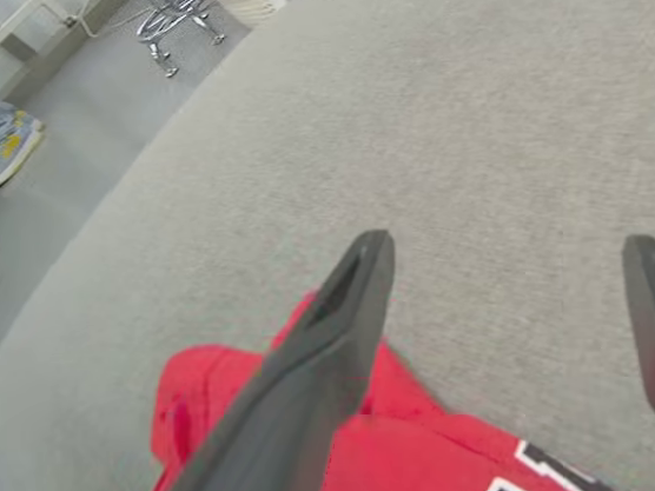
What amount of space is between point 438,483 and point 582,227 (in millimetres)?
111

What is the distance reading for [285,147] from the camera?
417mm

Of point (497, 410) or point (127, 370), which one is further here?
point (127, 370)

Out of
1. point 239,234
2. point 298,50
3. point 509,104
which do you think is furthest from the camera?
point 298,50

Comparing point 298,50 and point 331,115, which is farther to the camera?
point 298,50

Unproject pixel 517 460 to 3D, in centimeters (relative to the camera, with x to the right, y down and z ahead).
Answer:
(5.8, 6.7, 17.7)

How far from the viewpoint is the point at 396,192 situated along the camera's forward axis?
31.1cm

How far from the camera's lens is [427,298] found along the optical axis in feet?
0.848

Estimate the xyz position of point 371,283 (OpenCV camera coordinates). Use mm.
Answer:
(7, 6, 97)

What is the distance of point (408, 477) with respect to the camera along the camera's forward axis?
0.606 feet

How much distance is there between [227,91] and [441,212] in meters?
0.345

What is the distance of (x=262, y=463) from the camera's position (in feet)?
0.232

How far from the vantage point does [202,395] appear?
0.257 metres

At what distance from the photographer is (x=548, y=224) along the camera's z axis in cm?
23.2

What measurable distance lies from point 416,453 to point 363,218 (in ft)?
0.500

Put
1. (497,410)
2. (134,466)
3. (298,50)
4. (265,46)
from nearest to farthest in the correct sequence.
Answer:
1. (497,410)
2. (134,466)
3. (298,50)
4. (265,46)

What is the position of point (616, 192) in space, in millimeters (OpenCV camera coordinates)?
(116, -21, 217)

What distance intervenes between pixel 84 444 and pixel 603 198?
1.113ft

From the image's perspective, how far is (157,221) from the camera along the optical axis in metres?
0.490

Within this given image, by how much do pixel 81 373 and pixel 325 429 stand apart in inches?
15.77

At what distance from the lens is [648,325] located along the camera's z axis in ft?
0.270

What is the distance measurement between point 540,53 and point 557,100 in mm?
46
